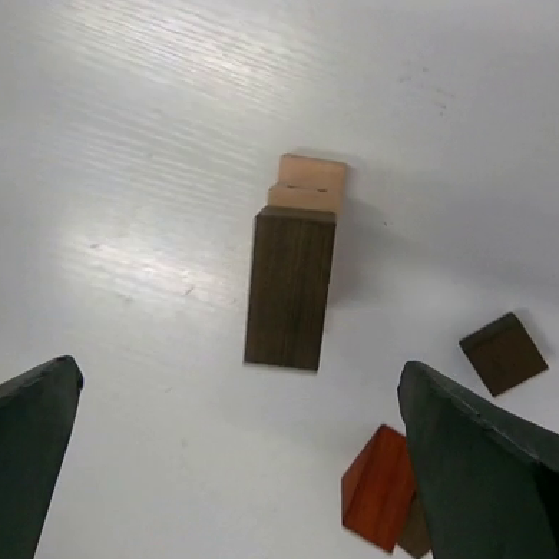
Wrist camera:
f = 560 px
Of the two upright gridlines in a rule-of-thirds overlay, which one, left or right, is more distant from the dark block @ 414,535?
left
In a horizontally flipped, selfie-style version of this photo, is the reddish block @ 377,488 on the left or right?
left
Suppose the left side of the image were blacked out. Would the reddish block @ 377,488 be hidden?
no
